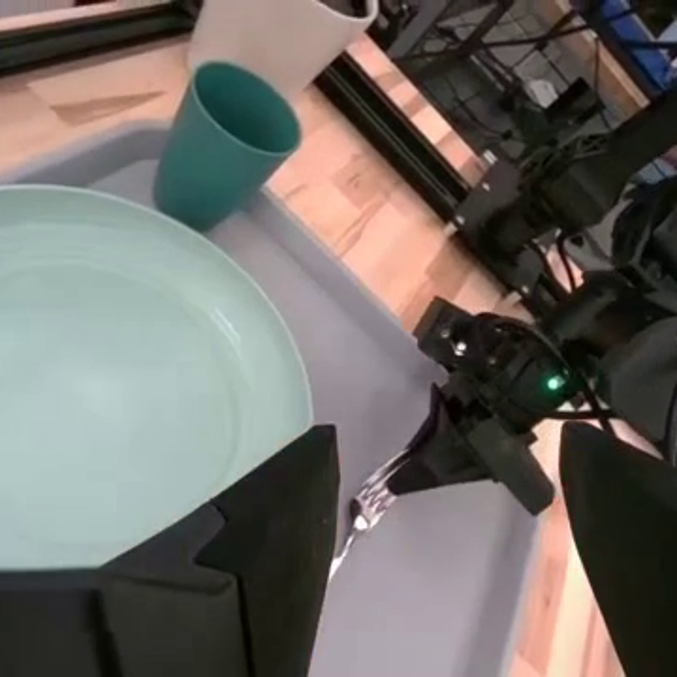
Operator: In the wrist camera image, what side-to-side and up-down translation aligns the tool tip with the cup at (x=219, y=179)? Give it in centimeters. Return JSON. Positive means left and down.
Robot: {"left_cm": 12.7, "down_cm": -2.1}
Operator: Given the gripper's current pointing direction, how far ahead of the fingertips is the cup at (x=219, y=179)? Give it in centimeters. Return JSON.
Robot: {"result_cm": 31.8}
Operator: whats the distance to the plate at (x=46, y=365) from the gripper fingers
Give it in centimeters. Return JSON.
Robot: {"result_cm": 30.5}
